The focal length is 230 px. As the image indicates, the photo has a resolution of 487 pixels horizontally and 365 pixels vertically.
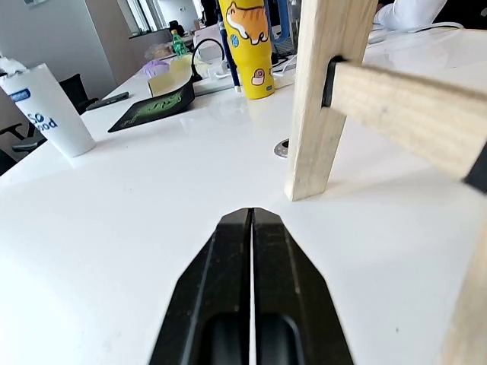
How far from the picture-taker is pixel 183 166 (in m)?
0.340

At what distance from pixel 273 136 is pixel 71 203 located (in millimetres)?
309

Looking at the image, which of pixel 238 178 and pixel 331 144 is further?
pixel 238 178

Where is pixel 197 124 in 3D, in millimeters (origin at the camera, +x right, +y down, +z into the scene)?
(-108, -156, 478)

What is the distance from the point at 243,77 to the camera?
50.4cm

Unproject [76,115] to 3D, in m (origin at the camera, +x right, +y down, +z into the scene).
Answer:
(-0.361, -0.176, 0.481)

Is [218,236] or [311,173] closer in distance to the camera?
[218,236]

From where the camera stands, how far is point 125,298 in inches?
7.17

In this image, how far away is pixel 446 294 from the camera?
13.2 centimetres

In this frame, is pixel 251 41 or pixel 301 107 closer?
pixel 301 107

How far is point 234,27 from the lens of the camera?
0.438 metres

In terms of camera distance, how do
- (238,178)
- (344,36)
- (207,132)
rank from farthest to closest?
(207,132) → (238,178) → (344,36)

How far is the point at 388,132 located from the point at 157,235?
212 millimetres

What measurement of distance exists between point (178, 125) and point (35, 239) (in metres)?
0.325

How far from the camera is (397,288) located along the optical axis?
0.462 ft

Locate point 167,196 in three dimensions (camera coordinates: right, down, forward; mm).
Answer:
(-101, -4, 285)

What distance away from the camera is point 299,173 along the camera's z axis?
0.197 metres

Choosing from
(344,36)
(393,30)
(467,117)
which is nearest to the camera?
(467,117)

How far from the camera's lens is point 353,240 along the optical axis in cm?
17.3

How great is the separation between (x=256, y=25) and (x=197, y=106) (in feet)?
0.729

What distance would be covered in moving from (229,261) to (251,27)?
0.502 m

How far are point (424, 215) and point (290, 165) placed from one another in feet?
0.350

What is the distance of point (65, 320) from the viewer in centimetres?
17.7
